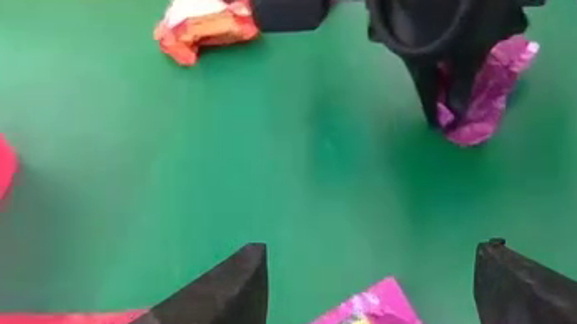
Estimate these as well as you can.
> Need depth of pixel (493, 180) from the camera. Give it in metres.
0.283
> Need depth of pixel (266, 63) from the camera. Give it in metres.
0.363
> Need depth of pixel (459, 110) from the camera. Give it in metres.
0.294
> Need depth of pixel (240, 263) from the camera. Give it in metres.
0.096
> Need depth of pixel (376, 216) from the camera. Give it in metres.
0.286
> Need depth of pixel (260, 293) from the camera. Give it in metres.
0.096
